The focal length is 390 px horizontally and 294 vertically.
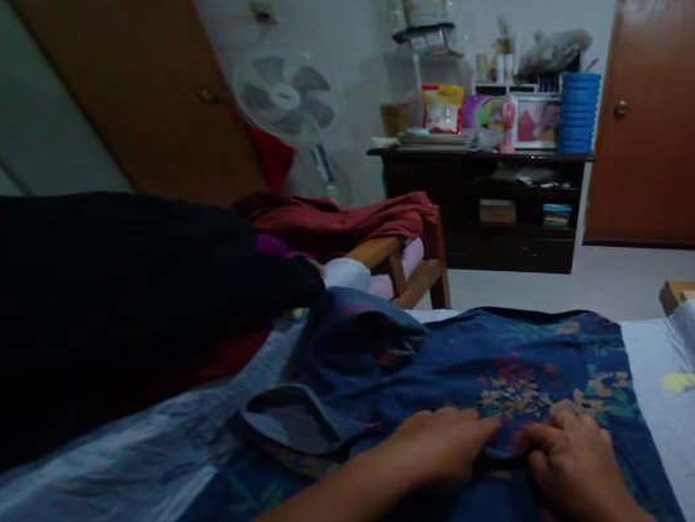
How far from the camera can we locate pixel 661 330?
48.1 centimetres

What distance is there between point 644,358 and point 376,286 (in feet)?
1.687

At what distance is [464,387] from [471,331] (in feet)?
0.475

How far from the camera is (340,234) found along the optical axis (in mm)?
815

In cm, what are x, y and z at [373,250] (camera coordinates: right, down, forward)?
(4.5, -2.7, 78.9)

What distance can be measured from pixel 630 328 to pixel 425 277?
1.813 feet

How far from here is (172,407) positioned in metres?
0.399

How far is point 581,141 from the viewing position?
143.3cm

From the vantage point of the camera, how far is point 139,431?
377mm

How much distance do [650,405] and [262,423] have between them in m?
0.421

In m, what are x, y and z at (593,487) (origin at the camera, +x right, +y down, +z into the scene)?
(0.169, 0.227, 0.228)

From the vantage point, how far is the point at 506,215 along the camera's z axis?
5.859 ft

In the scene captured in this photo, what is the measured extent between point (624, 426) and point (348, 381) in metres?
0.326

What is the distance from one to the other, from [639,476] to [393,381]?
0.303 metres

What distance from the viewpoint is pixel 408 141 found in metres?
1.723

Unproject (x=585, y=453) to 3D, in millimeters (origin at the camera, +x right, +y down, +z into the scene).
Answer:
(180, 211, 259)

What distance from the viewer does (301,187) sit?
8.499ft

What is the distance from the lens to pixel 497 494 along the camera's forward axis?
29.8cm
